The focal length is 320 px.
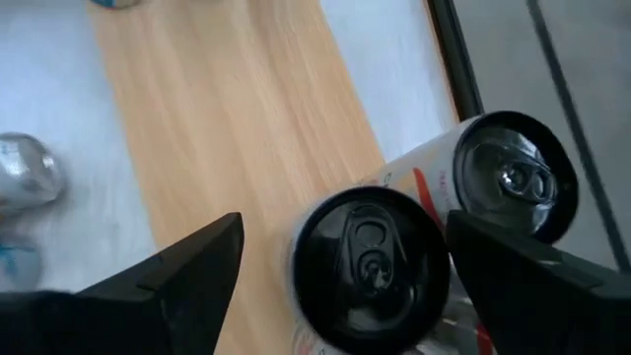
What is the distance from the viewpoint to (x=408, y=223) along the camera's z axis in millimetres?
109

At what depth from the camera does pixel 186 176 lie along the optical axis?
0.823 feet

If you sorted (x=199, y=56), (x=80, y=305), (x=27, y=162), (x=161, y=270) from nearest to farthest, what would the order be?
1. (x=80, y=305)
2. (x=161, y=270)
3. (x=27, y=162)
4. (x=199, y=56)

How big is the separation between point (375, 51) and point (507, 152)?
0.27m

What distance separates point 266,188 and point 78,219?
6.45 inches

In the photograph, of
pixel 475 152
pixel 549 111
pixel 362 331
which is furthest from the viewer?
pixel 549 111

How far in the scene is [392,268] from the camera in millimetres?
104

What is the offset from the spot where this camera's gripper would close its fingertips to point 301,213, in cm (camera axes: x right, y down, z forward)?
(-2.1, 1.1, 15.3)

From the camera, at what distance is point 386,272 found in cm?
10.4

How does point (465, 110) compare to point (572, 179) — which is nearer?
point (572, 179)

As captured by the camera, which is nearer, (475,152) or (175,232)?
(475,152)

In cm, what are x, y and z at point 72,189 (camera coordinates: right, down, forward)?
(-20.8, 1.1, 27.3)

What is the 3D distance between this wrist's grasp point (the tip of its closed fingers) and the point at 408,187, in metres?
0.04

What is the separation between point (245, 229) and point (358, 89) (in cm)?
19.2

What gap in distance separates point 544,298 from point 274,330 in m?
0.21

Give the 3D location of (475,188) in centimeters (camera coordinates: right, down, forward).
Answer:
(6.0, 0.4, 11.8)

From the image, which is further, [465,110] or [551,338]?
[465,110]

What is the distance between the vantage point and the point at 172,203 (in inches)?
9.63

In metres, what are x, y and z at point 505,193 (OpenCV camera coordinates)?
(0.072, 0.006, 0.119)

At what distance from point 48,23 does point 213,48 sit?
168 millimetres

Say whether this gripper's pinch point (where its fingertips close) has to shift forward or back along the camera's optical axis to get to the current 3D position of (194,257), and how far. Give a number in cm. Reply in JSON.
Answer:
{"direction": "back", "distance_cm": 3.7}

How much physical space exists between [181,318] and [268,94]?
0.23 meters

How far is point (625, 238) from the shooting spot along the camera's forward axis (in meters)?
1.35

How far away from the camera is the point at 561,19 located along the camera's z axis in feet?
5.11

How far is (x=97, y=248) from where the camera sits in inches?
10.52

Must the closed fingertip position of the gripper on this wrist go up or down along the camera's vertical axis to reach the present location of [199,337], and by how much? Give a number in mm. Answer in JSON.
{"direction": "down", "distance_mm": 19}

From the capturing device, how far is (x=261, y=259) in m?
0.25
